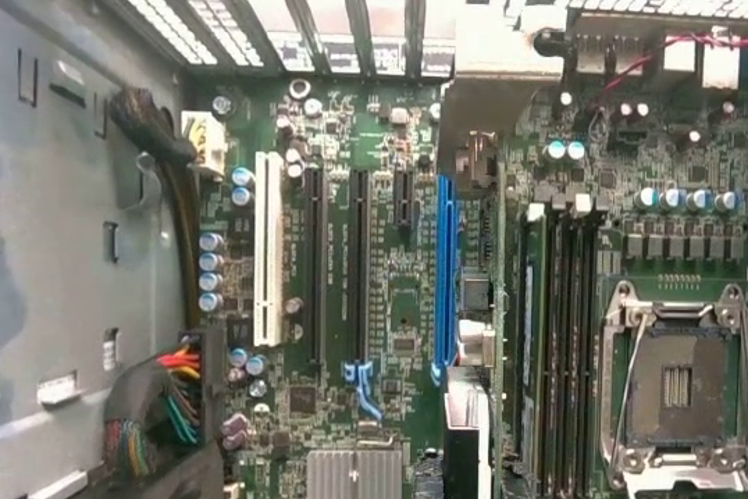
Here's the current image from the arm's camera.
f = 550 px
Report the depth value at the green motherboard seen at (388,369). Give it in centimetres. 26.2
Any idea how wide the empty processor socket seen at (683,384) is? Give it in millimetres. 49
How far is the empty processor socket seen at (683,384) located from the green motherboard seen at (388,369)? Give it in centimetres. 14.6
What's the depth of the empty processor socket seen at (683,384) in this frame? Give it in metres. 0.271
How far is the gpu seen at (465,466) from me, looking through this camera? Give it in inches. 4.9
